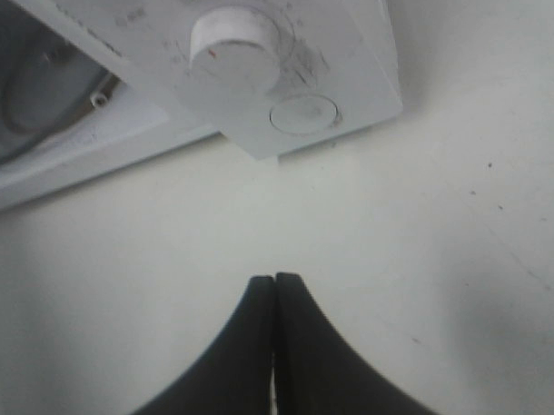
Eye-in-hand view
**In terms of distance from the camera, by what margin does point x=227, y=294 exceed the button at x=301, y=113?**
Close to 3.8 centimetres.

**Point x=450, y=51 is how far from the camera?**
The depth is 26.3 centimetres.

**Of point x=346, y=88 and point x=240, y=242, which has the smaller depth?**
Point x=346, y=88, I think.

